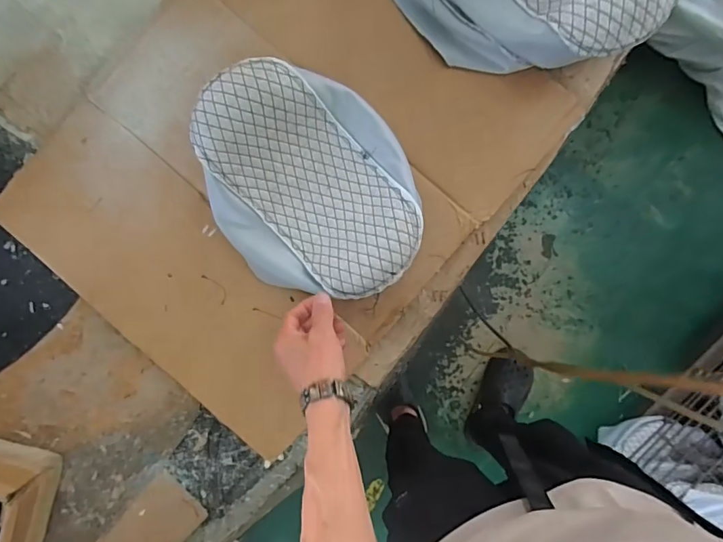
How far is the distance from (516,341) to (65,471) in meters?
1.13

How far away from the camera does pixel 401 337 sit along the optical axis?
62.8 cm

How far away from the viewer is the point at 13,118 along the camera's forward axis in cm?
59.9

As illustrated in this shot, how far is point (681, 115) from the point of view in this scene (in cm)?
139.8

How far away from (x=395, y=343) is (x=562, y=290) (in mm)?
920

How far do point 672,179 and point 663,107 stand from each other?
21.4cm

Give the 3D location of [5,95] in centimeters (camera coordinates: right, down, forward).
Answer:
(-47.5, -23.5, 59.7)

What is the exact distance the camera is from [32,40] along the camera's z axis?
602 mm

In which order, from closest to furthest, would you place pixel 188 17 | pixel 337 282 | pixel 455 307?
pixel 337 282, pixel 188 17, pixel 455 307

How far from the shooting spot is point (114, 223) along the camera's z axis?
1.957 ft

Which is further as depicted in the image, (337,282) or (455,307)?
(455,307)

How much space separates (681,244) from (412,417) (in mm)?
902

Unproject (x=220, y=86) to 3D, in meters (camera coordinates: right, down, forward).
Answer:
(-0.156, -0.203, 0.507)

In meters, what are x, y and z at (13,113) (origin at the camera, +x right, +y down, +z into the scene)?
(-0.465, -0.210, 0.598)

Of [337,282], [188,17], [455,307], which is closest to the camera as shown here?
[337,282]

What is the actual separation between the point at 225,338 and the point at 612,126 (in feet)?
4.33

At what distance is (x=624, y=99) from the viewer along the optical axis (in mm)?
1418

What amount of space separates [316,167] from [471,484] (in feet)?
1.37

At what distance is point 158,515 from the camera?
59.6 cm

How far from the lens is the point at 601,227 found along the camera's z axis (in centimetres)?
139.5

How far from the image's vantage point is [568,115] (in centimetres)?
62.7

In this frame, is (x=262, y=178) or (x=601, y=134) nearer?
(x=262, y=178)

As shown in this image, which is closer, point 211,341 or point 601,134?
point 211,341
